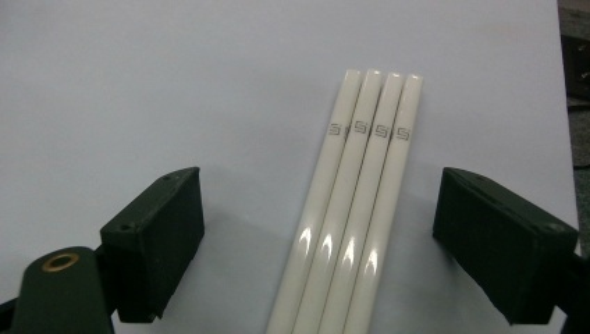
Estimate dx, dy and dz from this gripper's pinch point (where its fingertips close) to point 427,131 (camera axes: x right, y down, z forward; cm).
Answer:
(4.4, -2.1, 0.8)

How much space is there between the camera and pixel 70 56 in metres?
0.140

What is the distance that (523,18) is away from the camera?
5.97 inches

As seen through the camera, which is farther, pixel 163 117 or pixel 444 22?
pixel 444 22

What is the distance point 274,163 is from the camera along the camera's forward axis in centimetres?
11.3

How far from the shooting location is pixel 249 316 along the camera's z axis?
0.089 metres

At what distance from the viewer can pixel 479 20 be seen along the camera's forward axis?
0.151 m

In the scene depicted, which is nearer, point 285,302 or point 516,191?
point 285,302

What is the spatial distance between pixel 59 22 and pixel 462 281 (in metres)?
0.210

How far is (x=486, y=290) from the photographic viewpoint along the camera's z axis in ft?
0.237

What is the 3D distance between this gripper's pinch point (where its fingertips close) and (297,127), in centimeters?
2.5

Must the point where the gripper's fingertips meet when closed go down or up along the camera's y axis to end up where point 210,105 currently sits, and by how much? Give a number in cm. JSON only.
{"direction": "up", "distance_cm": 3.2}

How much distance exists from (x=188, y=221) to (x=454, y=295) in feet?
0.267

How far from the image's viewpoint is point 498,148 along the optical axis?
0.117 m

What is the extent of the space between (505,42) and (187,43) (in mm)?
152

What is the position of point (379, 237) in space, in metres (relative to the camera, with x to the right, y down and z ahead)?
(0.027, 0.022, 0.095)

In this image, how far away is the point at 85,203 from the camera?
106 millimetres

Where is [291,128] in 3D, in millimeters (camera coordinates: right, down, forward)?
(-1, -15, 120)

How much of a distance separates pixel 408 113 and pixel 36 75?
16.2cm

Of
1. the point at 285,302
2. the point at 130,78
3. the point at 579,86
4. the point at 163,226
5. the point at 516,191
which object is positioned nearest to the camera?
the point at 163,226

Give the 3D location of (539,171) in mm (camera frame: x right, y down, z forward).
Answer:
(92, 2, 112)

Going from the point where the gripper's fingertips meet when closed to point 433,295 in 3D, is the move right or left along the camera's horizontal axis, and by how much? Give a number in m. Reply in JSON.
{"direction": "right", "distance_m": 0.034}

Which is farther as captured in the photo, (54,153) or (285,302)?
(54,153)

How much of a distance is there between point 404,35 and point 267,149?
0.295 ft

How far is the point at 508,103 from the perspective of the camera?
0.127 metres

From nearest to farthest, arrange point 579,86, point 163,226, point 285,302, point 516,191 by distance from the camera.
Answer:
point 163,226, point 285,302, point 516,191, point 579,86

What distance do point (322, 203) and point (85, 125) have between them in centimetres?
10.1
